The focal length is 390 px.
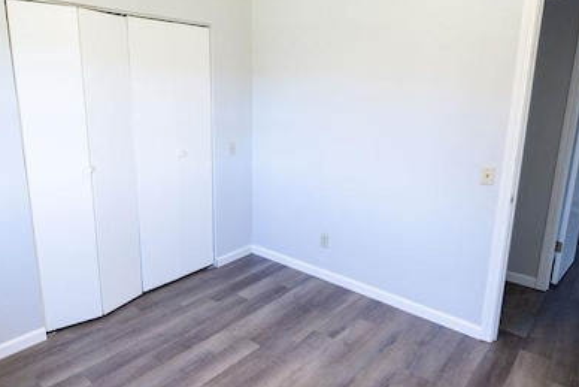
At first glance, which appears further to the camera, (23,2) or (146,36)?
(146,36)

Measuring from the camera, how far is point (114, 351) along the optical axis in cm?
234

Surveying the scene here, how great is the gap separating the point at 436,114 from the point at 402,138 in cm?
27

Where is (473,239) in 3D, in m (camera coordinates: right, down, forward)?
(1.13, 0.28, 2.55)

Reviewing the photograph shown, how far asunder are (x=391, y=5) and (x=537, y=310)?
240 centimetres

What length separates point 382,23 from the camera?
8.70ft

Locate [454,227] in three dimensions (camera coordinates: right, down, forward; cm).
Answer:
(104, 22, 262)

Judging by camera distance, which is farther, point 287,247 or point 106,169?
point 287,247

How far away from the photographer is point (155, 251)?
3.01 meters

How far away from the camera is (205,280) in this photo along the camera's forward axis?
10.8 feet

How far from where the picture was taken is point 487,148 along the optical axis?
2399 mm

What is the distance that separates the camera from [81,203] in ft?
7.97

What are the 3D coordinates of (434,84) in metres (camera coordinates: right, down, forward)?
(0.90, -0.68, 2.51)

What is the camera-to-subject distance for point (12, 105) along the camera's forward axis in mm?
2035

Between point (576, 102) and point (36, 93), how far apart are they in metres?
3.61

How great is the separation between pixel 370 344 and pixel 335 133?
1.50 metres

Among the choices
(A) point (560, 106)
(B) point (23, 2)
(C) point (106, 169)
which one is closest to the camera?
(B) point (23, 2)

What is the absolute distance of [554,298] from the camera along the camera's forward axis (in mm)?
3206

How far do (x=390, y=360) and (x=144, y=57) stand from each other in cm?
253

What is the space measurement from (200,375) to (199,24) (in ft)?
8.03

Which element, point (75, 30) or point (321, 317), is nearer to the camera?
point (75, 30)

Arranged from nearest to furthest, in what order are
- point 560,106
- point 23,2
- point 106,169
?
point 23,2
point 106,169
point 560,106

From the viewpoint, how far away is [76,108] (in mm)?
2297
